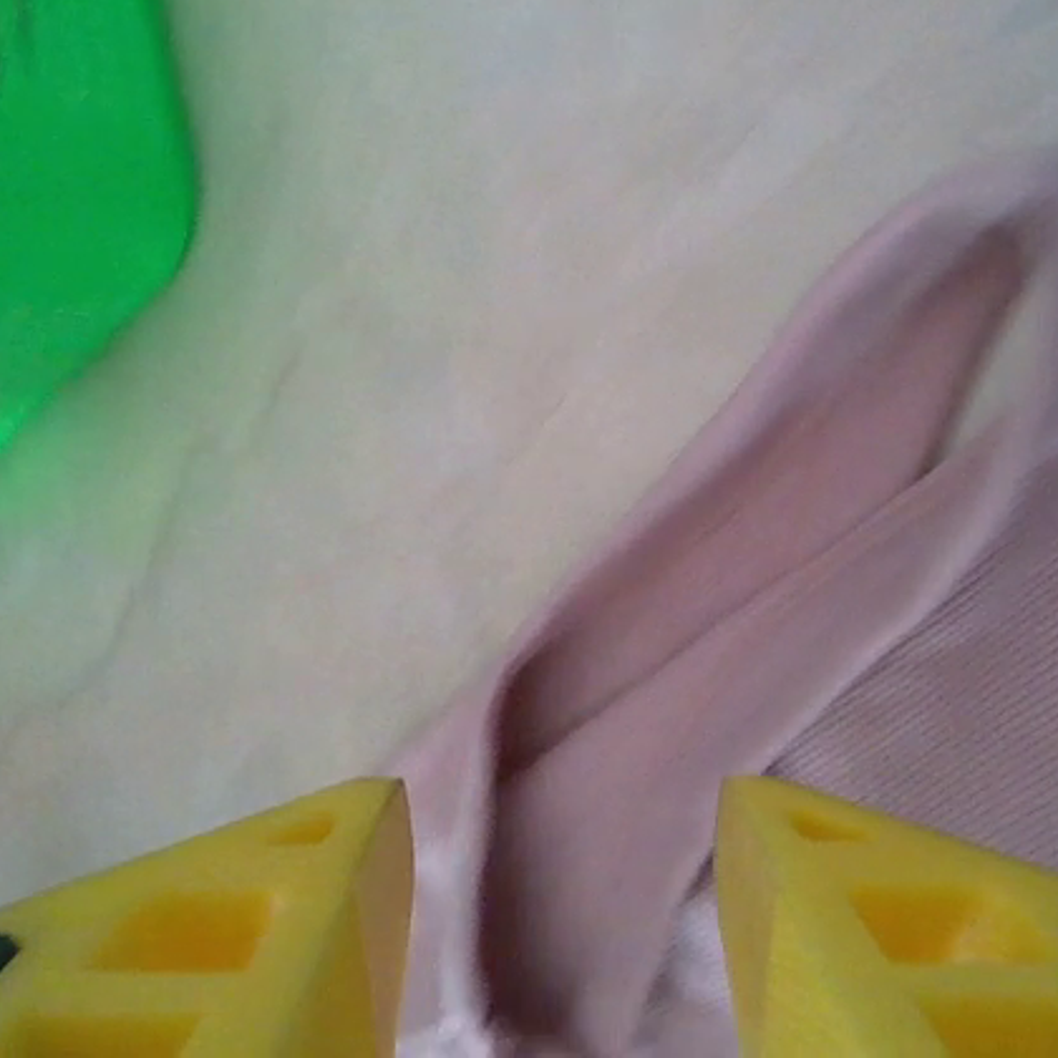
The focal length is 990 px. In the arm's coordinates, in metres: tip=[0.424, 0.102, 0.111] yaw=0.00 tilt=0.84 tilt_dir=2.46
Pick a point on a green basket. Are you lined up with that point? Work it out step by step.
Green basket: at (3, 177)
Going straight down, the gripper lands at: (937, 672)
Offset right in the picture ≈ -0.223 m
Offset up in the picture ≈ 0.118 m
Picture right, in the arm's axes = (cos(yaw), sin(yaw)) = (cos(0.00), sin(0.00)) = (1.000, 0.000)
Picture up, in the arm's axes = (-sin(yaw), cos(yaw)) = (0.000, 1.000)
Move = offset right · picture right + offset up · picture up = -0.223 · (1.000, 0.000) + 0.118 · (0.000, 1.000) = (-0.223, 0.118) m
Goal = tip + move = (0.424, 0.102) + (-0.223, 0.118) = (0.201, 0.220) m
Length of the move = √((-0.223)² + 0.118²) = 0.252 m
Lined up (within 0.02 m)? 0.252 ≥ 0.02, so no
